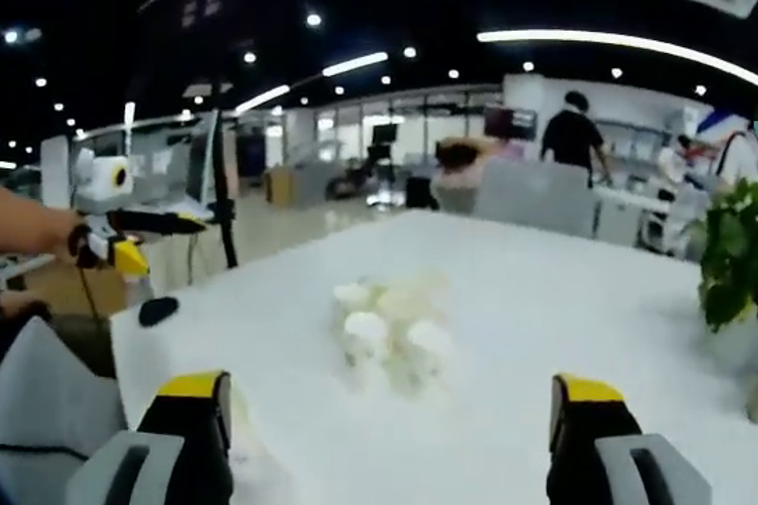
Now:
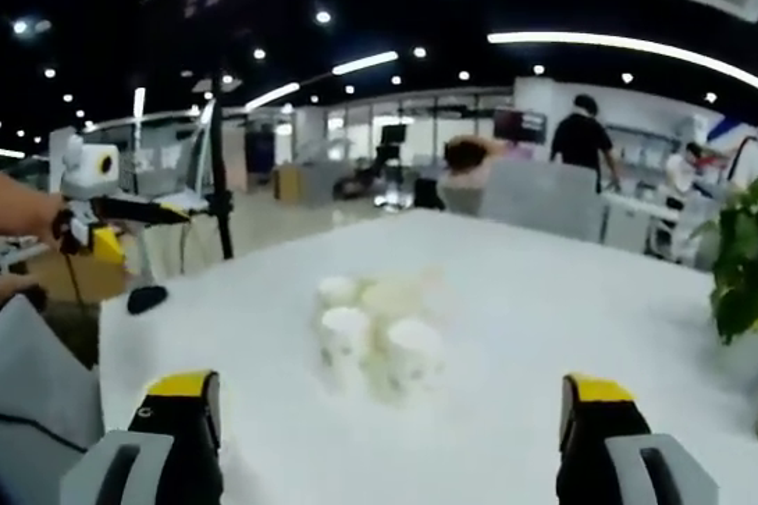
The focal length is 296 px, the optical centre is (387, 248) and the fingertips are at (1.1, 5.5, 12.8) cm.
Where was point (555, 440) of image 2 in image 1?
[546, 440]
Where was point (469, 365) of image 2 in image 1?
[475, 362]
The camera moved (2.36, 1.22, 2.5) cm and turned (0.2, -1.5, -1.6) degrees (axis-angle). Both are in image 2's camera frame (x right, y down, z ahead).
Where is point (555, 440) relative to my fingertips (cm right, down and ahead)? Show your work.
Same point in image 1: (546, 440)
Lens distortion: too large to triangulate
Estimated depth ≈ 21.2 cm
Right of the camera ≈ 16.7 cm
Down from the camera ≈ 19.1 cm
Offset = (right, down, depth) - fingertips = (16.7, 19.1, 21.2) - (1.1, 5.5, 12.8) = (15.6, 13.6, 8.4) cm
Between the fingers? no
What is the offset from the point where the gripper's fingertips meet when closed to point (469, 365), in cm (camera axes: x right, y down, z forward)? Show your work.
Same point in image 1: (475, 362)
Lens distortion: too large to triangulate
Estimated depth ≈ 34.0 cm
Right of the camera ≈ 10.3 cm
Down from the camera ≈ 14.7 cm
Offset = (right, down, depth) - fingertips = (10.3, 14.7, 34.0) - (1.1, 5.5, 12.8) = (9.2, 9.2, 21.2) cm
Between the fingers? no
